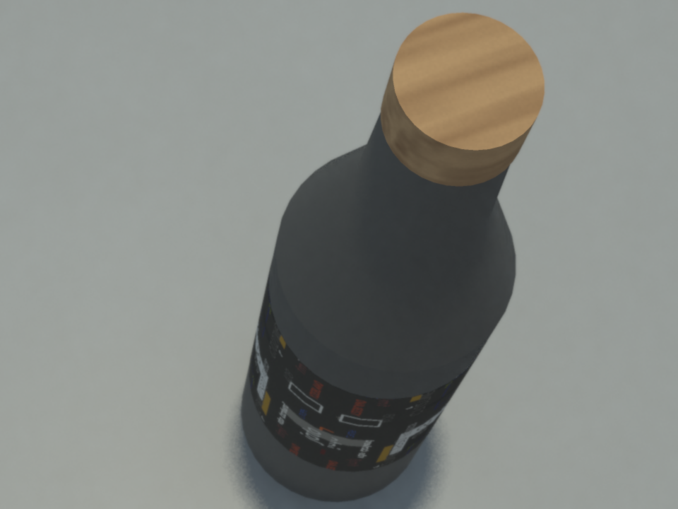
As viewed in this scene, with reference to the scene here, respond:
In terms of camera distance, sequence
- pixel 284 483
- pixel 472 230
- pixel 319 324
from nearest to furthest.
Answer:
1. pixel 472 230
2. pixel 319 324
3. pixel 284 483

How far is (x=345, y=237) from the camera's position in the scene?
1.208ft

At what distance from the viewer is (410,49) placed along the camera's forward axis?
0.317 m

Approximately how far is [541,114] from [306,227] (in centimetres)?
21.5

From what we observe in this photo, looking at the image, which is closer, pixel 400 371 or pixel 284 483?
pixel 400 371

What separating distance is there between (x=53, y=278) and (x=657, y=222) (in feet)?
0.686

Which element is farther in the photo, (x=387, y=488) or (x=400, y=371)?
(x=387, y=488)

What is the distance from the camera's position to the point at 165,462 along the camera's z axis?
516 mm

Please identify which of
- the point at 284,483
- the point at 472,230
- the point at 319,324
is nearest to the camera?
the point at 472,230

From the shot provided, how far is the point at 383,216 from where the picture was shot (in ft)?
1.151

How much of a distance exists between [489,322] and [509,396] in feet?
0.491

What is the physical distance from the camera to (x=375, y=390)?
406 mm

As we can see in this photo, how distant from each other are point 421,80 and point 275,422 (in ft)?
0.588

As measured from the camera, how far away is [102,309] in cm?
53.3

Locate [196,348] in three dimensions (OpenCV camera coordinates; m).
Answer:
(-0.047, 0.031, 0.532)

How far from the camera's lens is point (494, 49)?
31.9 cm

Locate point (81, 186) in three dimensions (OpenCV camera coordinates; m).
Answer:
(-0.087, -0.023, 0.548)

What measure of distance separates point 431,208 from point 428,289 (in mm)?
35

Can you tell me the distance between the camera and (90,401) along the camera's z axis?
521mm

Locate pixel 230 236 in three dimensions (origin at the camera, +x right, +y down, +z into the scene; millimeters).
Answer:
(-36, -6, 548)

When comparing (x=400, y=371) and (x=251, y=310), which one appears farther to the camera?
(x=251, y=310)

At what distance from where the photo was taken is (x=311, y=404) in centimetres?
43.3

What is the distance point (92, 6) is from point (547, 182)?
0.172 meters
